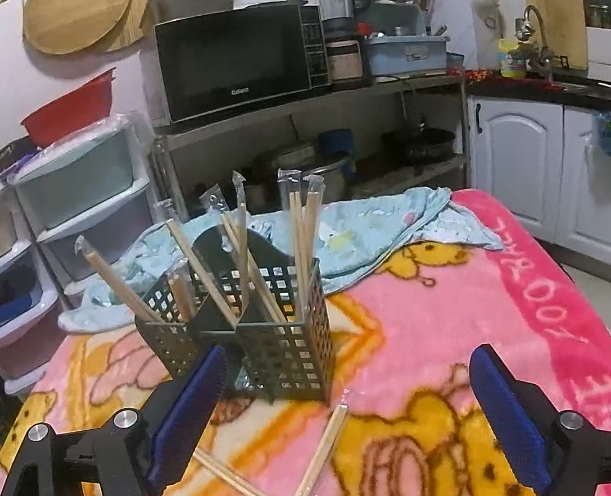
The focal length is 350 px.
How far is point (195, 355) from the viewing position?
1.002 ft

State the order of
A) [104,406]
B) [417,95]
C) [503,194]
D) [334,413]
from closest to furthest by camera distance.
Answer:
[334,413] < [104,406] < [503,194] < [417,95]

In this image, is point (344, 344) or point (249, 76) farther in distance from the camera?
point (249, 76)

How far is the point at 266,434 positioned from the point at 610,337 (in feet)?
1.243

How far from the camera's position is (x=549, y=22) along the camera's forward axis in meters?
1.077

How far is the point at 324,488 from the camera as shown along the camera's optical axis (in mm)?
228

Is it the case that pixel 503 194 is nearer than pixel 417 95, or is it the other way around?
pixel 503 194

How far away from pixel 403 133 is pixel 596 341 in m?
1.294

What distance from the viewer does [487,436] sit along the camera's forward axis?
9.00 inches

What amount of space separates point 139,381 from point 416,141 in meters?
1.278

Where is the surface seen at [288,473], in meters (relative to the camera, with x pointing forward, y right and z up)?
(0.246, -0.020, -0.189)

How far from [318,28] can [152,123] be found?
1.913ft

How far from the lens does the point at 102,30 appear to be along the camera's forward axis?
773mm

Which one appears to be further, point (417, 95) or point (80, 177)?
point (417, 95)

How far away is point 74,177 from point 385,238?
0.699 metres

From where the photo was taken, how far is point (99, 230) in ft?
2.477

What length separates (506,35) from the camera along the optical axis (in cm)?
134.1

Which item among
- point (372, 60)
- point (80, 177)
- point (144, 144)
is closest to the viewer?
point (80, 177)

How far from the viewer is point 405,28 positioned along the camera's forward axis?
3.560 feet

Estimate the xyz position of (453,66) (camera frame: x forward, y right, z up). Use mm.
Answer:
(1225, 603, 786)

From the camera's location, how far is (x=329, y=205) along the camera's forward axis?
2.331 ft

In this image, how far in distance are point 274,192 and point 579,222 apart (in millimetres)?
1144

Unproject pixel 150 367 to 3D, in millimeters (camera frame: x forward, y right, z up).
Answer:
(396, -204, -150)
